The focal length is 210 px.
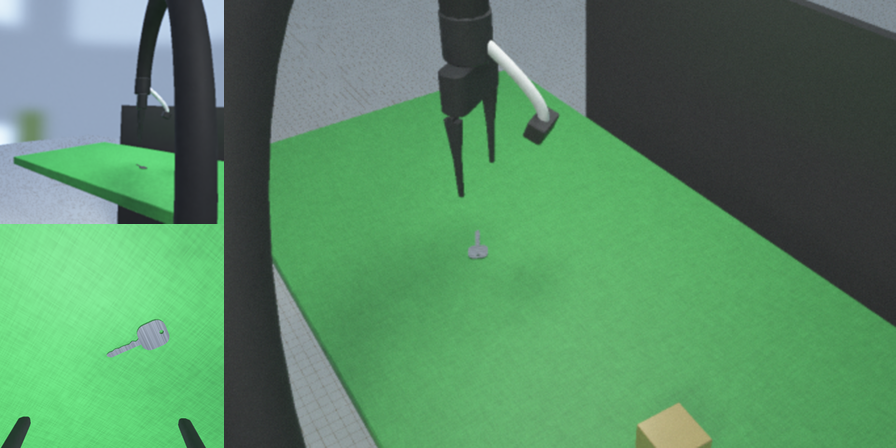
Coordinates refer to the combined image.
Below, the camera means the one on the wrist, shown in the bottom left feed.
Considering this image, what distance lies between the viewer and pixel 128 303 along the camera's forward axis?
0.590ft

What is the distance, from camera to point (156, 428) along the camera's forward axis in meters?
0.241

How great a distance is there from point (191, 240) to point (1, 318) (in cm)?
17.0

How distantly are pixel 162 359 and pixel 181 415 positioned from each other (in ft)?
0.257

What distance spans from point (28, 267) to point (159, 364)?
0.480 feet

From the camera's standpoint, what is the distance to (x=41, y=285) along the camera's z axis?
0.171 meters

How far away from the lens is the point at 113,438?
24.5 cm

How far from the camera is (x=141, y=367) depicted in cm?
20.6

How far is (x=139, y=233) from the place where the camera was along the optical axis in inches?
6.23

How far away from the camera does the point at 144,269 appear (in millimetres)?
169

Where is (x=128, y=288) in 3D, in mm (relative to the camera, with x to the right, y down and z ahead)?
(14, -40, 175)

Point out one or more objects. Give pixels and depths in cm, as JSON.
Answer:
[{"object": "key", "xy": [146, 337], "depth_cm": 19.0}]

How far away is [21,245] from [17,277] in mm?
25

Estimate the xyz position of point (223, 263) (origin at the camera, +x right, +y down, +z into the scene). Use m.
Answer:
(0.090, -0.058, 0.170)

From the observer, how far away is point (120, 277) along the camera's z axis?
171mm
